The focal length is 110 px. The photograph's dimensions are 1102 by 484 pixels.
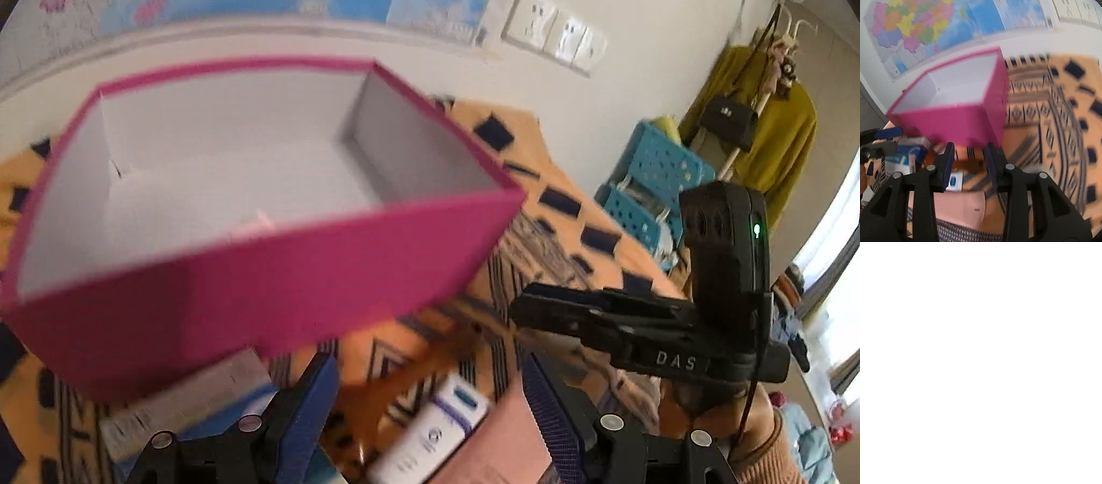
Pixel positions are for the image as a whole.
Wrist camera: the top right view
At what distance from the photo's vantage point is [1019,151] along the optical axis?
17.7cm

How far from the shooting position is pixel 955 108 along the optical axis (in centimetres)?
13.6

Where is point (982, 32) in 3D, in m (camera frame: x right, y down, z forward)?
(0.012, -0.272, 0.277)

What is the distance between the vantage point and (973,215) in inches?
4.64

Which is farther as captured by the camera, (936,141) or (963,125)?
(936,141)

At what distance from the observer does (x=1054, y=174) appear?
0.128m

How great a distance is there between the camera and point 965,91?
14.17 inches

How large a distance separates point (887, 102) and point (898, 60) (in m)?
0.729

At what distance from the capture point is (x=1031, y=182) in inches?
2.63

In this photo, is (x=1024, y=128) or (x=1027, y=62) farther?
(x=1027, y=62)

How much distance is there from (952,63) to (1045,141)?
1.116ft

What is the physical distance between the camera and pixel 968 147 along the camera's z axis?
21.7cm

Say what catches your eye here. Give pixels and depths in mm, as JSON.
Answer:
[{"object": "map", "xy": [929, 27], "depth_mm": 288}]

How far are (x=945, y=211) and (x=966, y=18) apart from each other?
468mm

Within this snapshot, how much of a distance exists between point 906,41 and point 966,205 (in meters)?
0.619

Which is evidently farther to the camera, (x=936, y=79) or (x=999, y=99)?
(x=936, y=79)

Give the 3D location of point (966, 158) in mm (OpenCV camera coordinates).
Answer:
(-26, 69, 201)

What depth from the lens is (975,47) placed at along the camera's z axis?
0.325 meters
